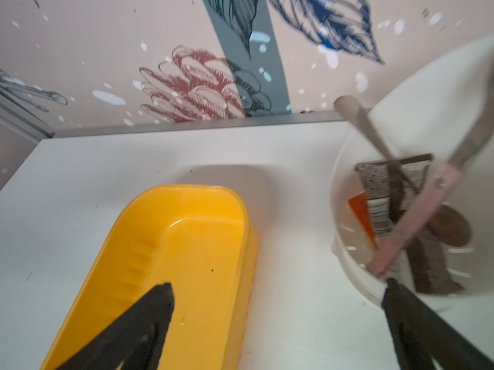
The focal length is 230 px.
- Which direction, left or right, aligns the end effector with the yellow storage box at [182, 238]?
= left
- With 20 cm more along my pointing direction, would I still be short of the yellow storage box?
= No
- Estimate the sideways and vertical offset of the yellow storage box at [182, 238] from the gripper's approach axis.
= Left: 12.2 cm and down: 12.0 cm
